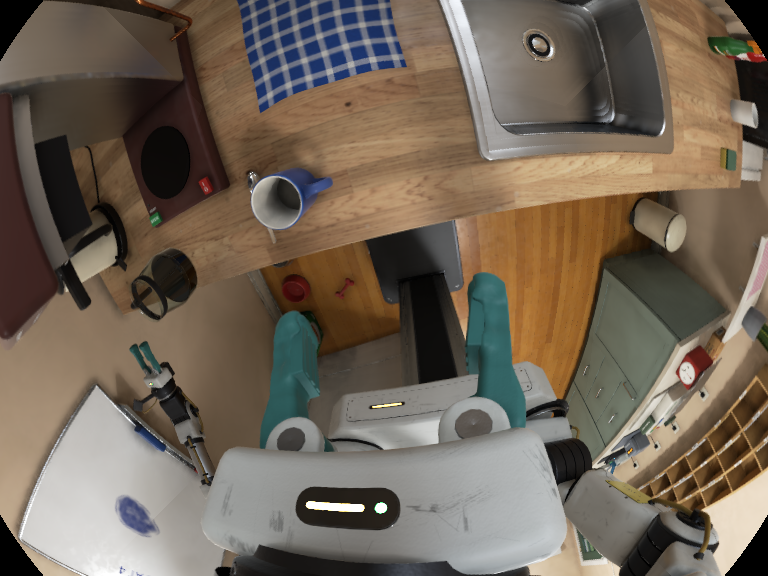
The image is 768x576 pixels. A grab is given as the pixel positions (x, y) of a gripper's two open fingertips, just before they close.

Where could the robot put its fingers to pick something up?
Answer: [[269, 170], [308, 215]]

